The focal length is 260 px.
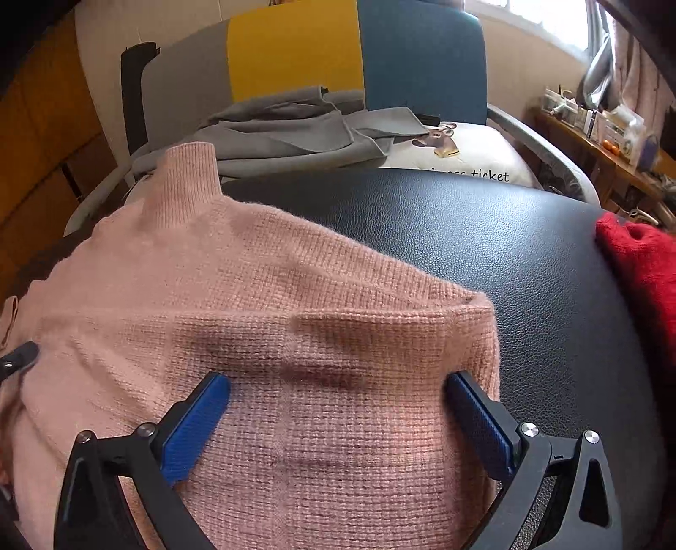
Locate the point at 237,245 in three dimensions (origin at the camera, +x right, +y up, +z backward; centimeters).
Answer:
(-6.7, 3.4, -16.2)

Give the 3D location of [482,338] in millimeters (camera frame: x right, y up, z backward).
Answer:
(63, -18, -101)

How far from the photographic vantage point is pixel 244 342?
0.110m

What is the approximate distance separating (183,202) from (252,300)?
0.137 metres

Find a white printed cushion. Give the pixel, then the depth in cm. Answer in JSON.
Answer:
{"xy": [464, 157], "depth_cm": 43.8}

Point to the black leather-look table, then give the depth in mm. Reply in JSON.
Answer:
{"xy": [486, 237], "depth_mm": 180}

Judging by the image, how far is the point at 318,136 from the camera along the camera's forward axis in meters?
0.475

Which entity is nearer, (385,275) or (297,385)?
(297,385)

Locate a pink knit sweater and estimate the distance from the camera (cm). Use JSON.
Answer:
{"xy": [274, 275], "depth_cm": 14.4}

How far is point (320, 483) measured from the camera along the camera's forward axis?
3.07 inches

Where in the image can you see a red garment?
[638, 262]

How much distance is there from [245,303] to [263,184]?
0.567ft

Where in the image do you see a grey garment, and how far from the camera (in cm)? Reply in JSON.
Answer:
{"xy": [287, 131], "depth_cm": 49.6}

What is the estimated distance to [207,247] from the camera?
16.4 centimetres

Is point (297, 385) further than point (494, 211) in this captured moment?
No

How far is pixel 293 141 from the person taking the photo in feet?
1.506

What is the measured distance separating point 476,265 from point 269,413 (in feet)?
0.522

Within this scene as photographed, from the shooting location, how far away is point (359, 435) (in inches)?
3.46

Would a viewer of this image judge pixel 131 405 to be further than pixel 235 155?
No

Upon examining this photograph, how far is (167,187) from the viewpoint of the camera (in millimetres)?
187

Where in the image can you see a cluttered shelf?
(600, 127)

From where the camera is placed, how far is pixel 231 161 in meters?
0.470

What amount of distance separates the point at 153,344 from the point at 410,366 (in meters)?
0.130
